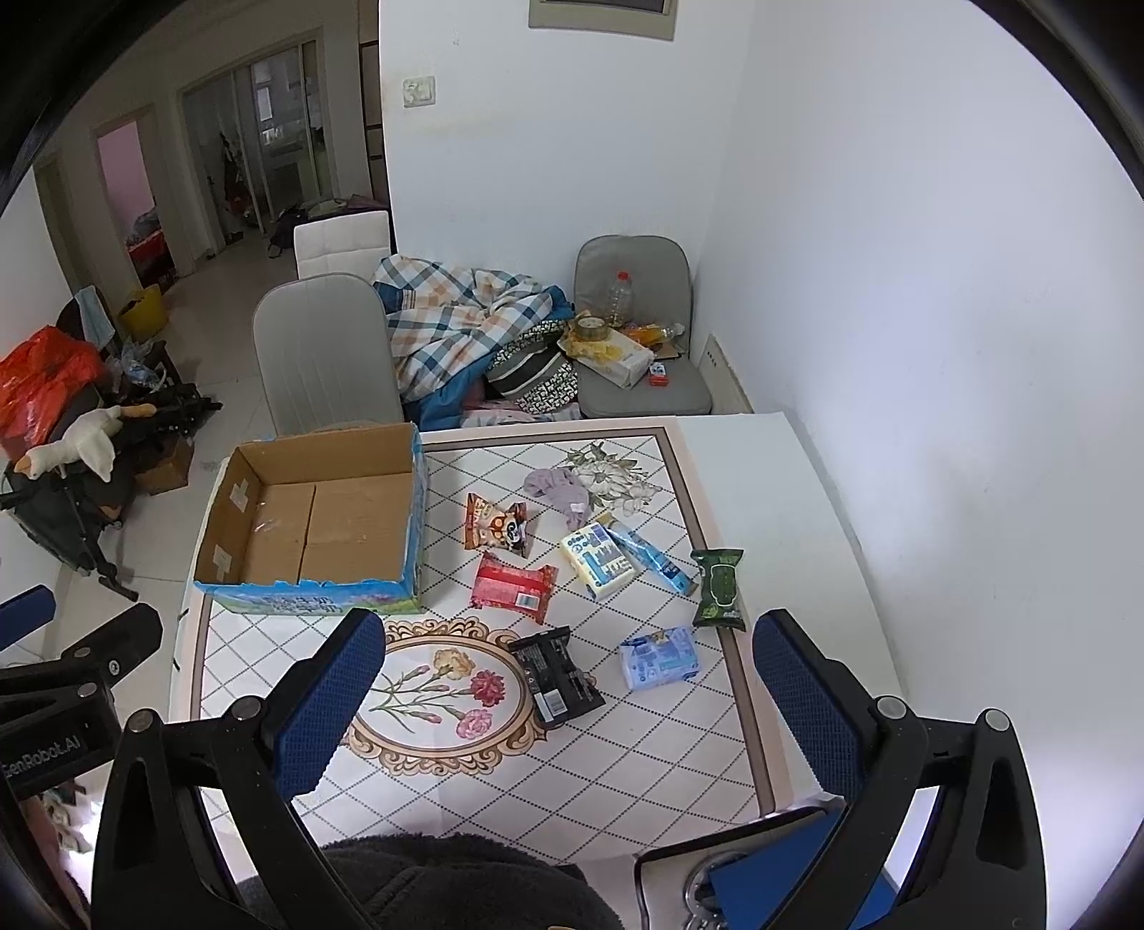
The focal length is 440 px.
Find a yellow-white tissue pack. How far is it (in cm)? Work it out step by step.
Location: (597, 560)
Opposite edges: (577, 530), (621, 588)
Apparent size = sqrt((621 - 577)^2 + (588 - 530)^2) = 73 px
True size: about 9.7 cm
Distance = focal length * true size / apparent size = 440 * 9.7 / 73 = 58.5 cm
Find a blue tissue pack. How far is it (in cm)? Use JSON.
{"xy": [659, 657], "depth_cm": 50.1}
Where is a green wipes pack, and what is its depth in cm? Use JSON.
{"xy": [718, 589], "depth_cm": 54.8}
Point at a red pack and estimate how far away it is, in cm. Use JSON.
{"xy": [513, 589], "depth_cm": 55.1}
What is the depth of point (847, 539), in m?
0.667
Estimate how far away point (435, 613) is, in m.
0.550
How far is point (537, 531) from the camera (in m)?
0.635
